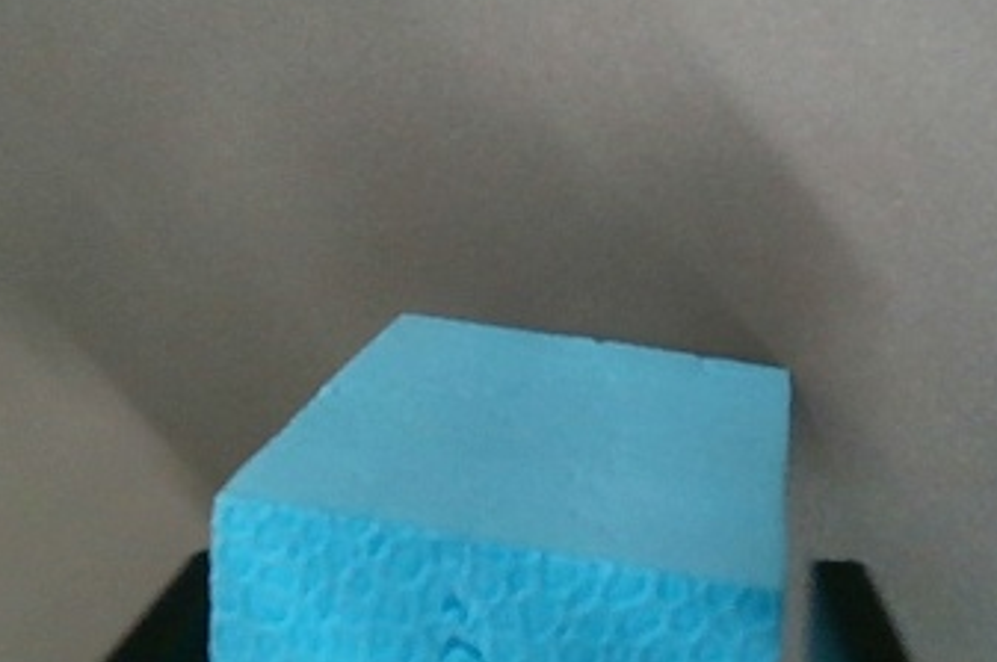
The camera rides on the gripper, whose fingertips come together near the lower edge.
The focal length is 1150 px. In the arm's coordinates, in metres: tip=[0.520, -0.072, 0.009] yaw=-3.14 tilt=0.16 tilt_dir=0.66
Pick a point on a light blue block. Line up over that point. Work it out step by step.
Light blue block: at (498, 648)
Spot straight below the gripper: (529, 634)
Error right in the picture ≈ 0.007 m, after correcting for the viewing angle (in raw pixels, the point is left of the landing spot)
Error up in the picture ≈ 0.027 m
Picture right, in the arm's axes = (cos(yaw), sin(yaw)) = (cos(-3.14), sin(-3.14)) = (-1.000, -0.002)
Picture up, in the arm's axes = (-sin(yaw), cos(yaw)) = (0.002, -1.000)
Move = error right × picture right + error up × picture up = 0.007 × (-1.000, -0.002) + 0.027 × (0.002, -1.000) = (-0.007, -0.027) m
Goal = tip + move = (0.520, -0.072) + (-0.007, -0.027) = (0.513, -0.099) m
Length of the move = √((-0.007)² + (-0.027)²) = 0.028 m
Lined up before moving (within 0.02 m)? 0.028 ≥ 0.02, so no
